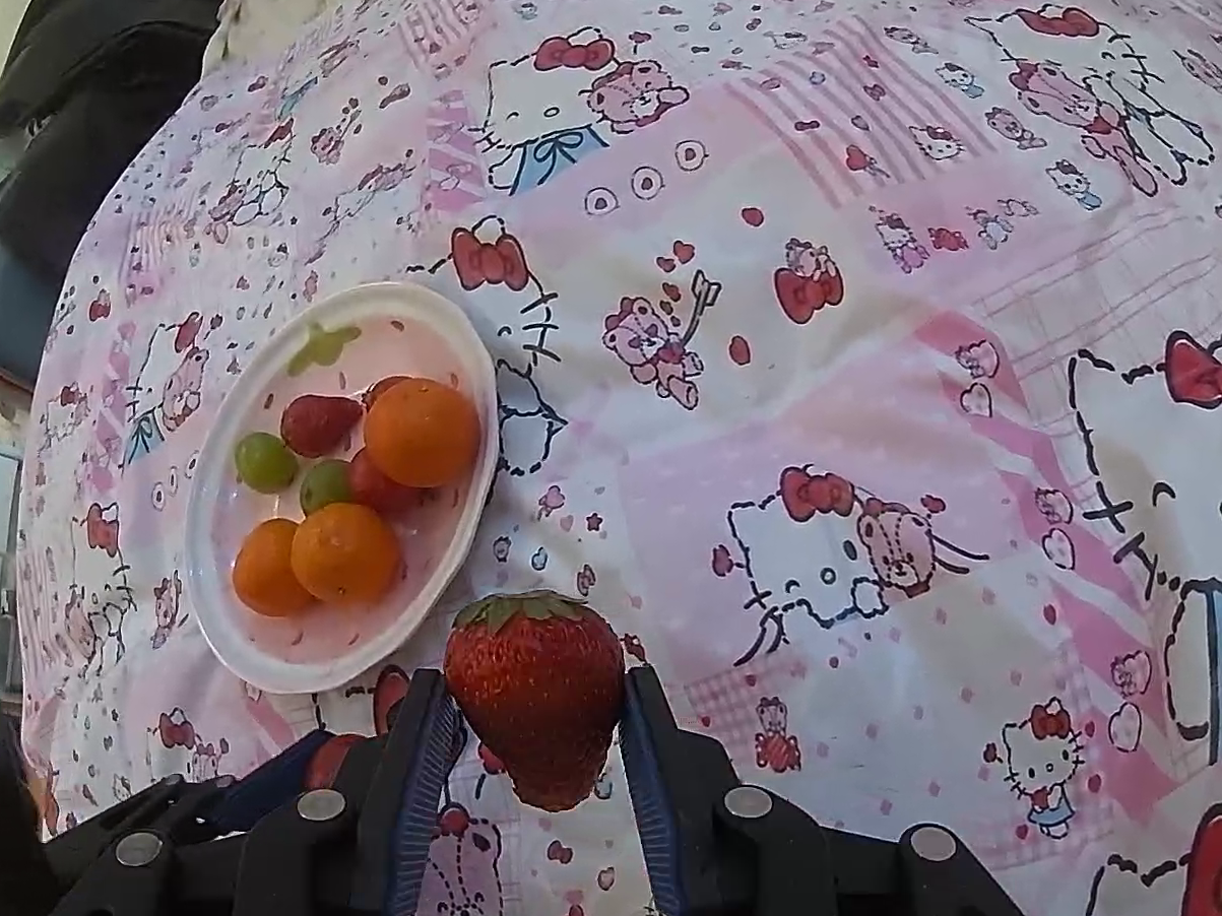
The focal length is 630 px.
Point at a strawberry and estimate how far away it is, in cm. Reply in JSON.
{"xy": [534, 666], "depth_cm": 10.9}
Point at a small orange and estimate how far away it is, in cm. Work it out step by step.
Position in the image: (421, 433)
Endpoints: (370, 407), (474, 459)
Size in the image = sqrt((474 - 370)^2 + (459 - 407)^2) = 116 px
Actual size: about 4.5 cm
Depth = focal length * actual size / size in the image = 630 * 4.5 / 116 = 24.4 cm
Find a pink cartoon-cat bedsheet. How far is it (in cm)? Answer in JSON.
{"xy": [901, 231], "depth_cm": 16.9}
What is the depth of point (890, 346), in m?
0.171
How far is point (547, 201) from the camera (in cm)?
25.3
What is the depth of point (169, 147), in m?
0.510
